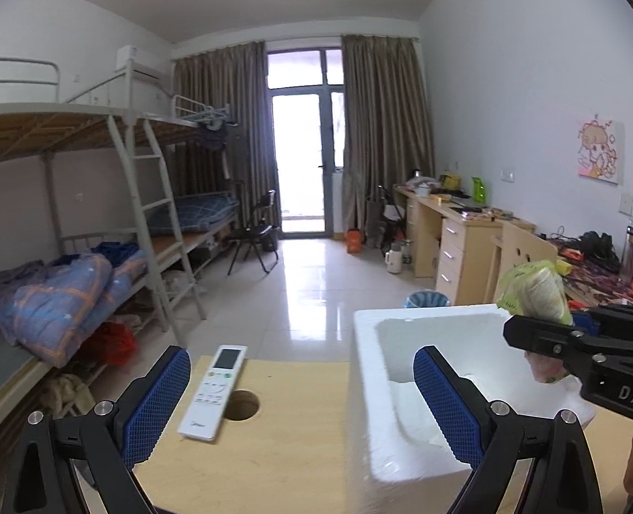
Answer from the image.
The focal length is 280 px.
Q1. Please give distance of the white remote near (213, 392) from the wooden table near (281, 466). Use mm.
A1. Approx. 142 mm

Q2. What's the depth of the spot at (438, 98) in this frame (mm)?
A2. Approx. 2677 mm

Q3. Tell me which of the wooden table near (281, 466) and the white remote near (213, 392) sits nearer to the lens.
A3. The wooden table

Q4. How far are the spot at (438, 98) and the spot at (284, 225) from each other (mm)?
A4. Approx. 2596 mm

Q5. Based on this photo, what's the distance between the spot at (267, 112) and the spot at (117, 142) (mm)?
A5. Approx. 2410 mm

